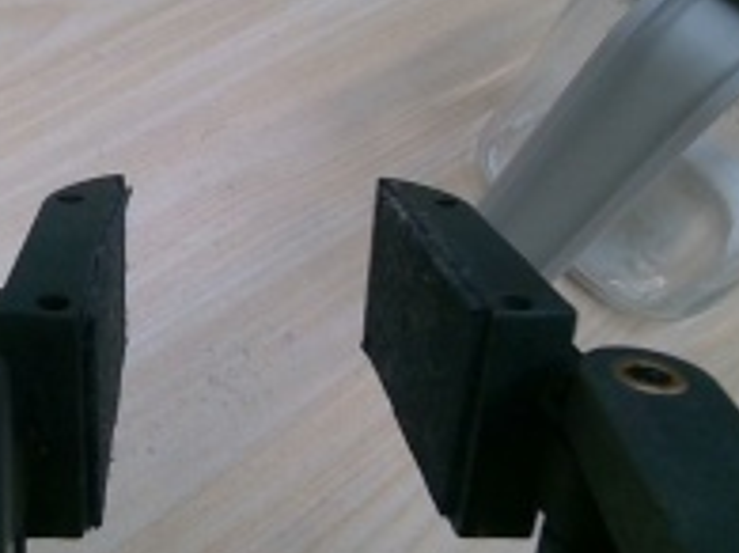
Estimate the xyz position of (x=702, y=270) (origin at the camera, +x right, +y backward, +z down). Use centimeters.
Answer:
(7.4, -20.5, -0.2)

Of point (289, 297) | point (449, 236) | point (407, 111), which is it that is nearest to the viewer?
point (449, 236)

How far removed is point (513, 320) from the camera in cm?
8.3

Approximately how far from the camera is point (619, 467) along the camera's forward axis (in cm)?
7.1

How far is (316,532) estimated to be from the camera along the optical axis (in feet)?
0.54

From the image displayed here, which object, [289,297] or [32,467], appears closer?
[32,467]

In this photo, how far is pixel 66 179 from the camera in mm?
190

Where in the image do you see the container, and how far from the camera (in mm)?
[702,176], 181 mm

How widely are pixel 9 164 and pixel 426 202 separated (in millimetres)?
124

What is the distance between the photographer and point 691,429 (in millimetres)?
74

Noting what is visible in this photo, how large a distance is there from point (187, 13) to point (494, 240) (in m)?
0.17

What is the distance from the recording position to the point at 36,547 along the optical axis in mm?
144

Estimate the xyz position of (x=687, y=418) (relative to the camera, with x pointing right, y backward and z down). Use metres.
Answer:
(0.026, -0.076, 0.012)

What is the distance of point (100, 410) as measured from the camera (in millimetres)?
82

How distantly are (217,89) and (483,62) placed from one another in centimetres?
8.8

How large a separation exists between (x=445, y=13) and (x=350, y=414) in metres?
0.15

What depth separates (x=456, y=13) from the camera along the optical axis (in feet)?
0.91

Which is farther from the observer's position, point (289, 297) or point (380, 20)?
point (380, 20)
